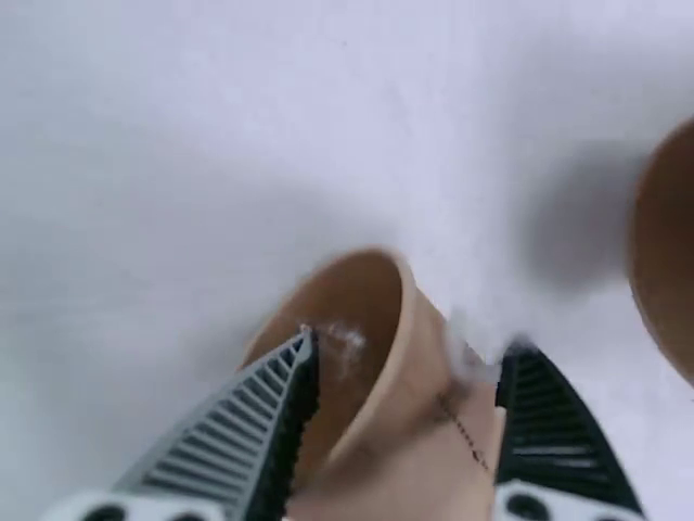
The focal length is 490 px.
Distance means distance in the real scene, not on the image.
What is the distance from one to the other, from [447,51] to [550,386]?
9.3 centimetres

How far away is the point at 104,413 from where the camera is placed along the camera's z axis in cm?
18.4

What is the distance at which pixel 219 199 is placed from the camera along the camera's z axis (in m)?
0.154

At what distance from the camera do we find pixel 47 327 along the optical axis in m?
0.171

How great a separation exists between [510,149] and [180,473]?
0.122 metres

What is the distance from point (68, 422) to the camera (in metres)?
0.185

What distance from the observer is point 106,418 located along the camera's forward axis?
18.5 centimetres

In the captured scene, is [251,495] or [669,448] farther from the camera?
[669,448]

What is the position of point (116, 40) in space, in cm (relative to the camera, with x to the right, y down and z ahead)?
(-6.5, -6.2, 13.8)

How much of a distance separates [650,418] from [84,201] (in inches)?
8.34

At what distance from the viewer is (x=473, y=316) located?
16.8cm

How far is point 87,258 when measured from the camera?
0.162 metres

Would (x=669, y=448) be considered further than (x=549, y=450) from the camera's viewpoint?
Yes

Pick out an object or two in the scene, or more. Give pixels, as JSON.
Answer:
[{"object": "tipped paper cup", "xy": [375, 309]}]

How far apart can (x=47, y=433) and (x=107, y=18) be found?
150 millimetres

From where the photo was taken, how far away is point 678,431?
18.5 centimetres

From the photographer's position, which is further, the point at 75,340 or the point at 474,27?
the point at 75,340

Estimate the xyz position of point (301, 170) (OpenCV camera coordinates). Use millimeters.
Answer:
(-14, -28, 151)
